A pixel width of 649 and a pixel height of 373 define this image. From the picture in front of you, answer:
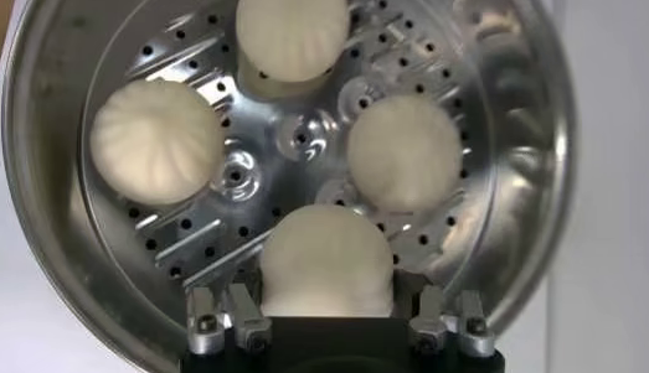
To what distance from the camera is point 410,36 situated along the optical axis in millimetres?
300

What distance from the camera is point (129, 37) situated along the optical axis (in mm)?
268

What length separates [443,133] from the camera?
256 millimetres

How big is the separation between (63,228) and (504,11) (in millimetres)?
275

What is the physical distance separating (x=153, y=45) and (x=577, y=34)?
0.48 meters

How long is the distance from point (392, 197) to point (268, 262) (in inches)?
3.46

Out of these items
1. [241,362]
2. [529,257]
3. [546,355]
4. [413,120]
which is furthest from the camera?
[546,355]

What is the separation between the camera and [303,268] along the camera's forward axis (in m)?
0.23

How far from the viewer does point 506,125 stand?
0.881 ft

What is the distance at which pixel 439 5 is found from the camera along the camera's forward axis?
0.29 m

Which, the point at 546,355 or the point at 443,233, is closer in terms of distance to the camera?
the point at 443,233

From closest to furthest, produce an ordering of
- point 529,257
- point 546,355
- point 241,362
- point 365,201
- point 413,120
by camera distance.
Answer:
point 241,362 < point 529,257 < point 413,120 < point 365,201 < point 546,355

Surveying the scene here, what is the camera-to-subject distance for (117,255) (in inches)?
9.71

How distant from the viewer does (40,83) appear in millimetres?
201

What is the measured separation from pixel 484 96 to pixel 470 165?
0.159 feet

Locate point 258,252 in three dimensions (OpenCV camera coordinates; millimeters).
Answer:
(-43, 43, 266)

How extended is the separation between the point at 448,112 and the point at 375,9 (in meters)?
0.09

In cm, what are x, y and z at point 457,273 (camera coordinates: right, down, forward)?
(8.9, 5.9, 28.1)

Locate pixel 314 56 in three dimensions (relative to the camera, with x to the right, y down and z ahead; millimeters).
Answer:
(-7, -84, 265)

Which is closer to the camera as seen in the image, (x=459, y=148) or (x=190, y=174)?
(x=190, y=174)

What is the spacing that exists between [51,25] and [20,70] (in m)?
0.03

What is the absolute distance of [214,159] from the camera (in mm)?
246

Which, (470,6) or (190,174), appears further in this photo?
(470,6)
